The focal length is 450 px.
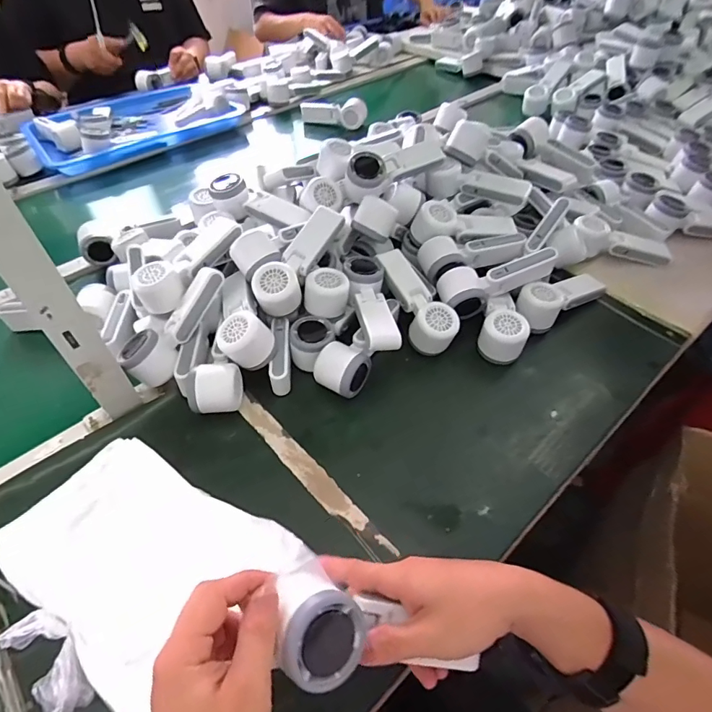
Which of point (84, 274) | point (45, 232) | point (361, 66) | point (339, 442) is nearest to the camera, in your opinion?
point (339, 442)

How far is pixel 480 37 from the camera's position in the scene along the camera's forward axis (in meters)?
1.359

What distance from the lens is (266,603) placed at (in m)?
0.280

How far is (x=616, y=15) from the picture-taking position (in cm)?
121.1

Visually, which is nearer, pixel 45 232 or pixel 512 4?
pixel 45 232

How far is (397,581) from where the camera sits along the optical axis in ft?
1.053

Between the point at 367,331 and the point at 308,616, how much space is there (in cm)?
33.3

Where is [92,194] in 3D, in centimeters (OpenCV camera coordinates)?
(-61.0, -37.3, 103.0)

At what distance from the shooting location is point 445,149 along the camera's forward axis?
0.733 metres

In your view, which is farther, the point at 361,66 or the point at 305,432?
the point at 361,66

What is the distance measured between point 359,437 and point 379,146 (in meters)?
0.529

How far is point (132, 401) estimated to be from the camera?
0.539 m

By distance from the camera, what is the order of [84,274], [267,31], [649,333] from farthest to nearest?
[267,31] > [84,274] > [649,333]

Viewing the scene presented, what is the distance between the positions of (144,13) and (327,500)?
5.627ft

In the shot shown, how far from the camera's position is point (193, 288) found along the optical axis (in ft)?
1.859

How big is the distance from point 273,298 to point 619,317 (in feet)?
1.701

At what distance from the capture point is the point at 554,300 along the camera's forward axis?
2.039 ft

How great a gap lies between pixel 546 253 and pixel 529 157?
340mm

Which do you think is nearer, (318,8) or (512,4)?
(512,4)

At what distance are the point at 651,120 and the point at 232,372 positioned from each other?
107.4 cm

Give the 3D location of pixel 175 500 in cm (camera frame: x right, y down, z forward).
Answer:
(-17.6, 14.1, 43.0)

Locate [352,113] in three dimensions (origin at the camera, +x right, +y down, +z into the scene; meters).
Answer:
(-0.011, -0.587, 1.090)

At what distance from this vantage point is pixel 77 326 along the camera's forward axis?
0.441m
